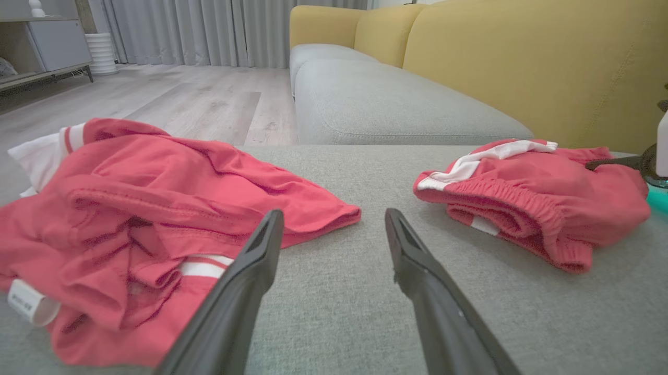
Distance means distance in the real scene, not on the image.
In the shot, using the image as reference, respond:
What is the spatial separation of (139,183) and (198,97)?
206.5 cm

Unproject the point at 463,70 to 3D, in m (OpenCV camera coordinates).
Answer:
(0.487, -0.487, 0.947)

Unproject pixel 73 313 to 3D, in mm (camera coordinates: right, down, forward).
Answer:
(-124, 55, 115)

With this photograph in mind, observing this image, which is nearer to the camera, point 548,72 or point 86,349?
point 86,349

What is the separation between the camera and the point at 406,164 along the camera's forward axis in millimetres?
302

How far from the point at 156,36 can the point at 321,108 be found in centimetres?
338.4

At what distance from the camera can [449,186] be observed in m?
0.188

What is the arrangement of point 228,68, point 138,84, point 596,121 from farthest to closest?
point 228,68 → point 138,84 → point 596,121

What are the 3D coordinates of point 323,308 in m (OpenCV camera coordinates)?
(-0.006, 0.062, 0.144)

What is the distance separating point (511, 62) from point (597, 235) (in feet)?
2.610

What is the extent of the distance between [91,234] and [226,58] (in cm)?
364.3

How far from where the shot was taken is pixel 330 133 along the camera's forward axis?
1.790ft

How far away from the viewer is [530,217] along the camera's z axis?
0.162 meters

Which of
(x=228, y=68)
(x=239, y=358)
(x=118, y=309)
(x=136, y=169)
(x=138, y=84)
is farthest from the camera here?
(x=228, y=68)

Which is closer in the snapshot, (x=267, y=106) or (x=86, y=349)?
(x=86, y=349)

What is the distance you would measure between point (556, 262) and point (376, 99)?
56.1 centimetres

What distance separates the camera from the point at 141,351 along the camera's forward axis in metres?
0.105

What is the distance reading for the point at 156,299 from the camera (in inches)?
4.91

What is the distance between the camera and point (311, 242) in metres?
0.182

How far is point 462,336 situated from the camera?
0.188ft

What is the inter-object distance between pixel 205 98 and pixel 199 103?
123 mm

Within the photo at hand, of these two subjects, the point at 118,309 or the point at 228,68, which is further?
the point at 228,68

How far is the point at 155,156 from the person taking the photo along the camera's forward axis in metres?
0.187
